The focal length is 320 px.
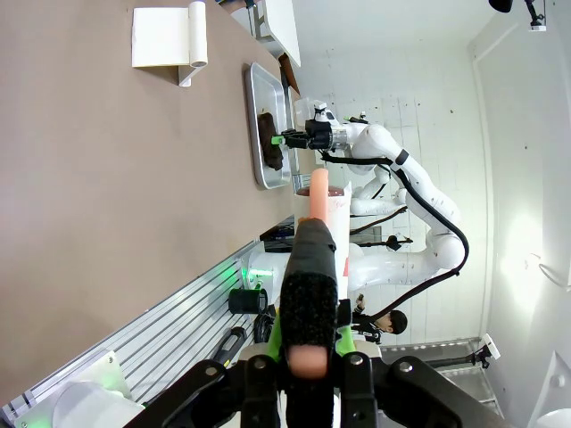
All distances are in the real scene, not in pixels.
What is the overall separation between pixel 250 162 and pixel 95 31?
1.747 ft

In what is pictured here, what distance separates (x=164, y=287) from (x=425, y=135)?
3903 mm

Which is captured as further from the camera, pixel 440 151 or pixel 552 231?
pixel 440 151

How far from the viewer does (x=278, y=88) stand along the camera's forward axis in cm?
107.7

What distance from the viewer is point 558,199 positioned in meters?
1.989

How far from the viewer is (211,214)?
0.600m

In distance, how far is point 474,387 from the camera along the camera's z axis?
317.6cm

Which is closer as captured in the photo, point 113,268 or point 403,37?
point 113,268

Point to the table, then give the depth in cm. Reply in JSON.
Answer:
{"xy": [107, 178], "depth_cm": 34.9}

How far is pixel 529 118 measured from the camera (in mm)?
2276

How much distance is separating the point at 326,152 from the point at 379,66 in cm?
331.0

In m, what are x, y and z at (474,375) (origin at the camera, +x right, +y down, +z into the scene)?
(2.416, 2.016, 3.325)

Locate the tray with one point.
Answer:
[260, 98]

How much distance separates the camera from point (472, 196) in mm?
3616

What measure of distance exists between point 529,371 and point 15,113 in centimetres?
382.3

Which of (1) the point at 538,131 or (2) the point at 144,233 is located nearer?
(2) the point at 144,233

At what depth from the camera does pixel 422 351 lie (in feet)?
13.567

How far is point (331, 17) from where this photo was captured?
2969 millimetres

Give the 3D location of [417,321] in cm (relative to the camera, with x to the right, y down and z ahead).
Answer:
(187.1, 146.5, 421.3)
